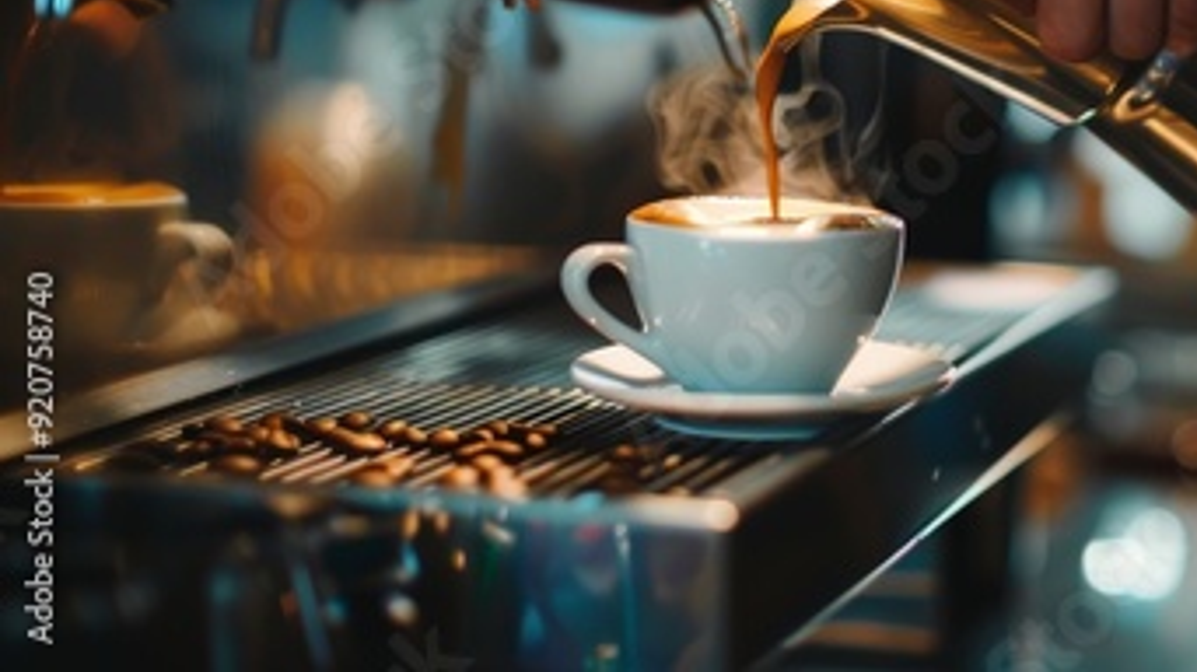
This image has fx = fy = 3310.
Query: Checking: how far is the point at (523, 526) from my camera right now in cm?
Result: Approximately 93.8 cm
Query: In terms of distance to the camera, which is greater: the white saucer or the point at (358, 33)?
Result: The point at (358, 33)
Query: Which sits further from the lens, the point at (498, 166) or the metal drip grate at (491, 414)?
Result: The point at (498, 166)
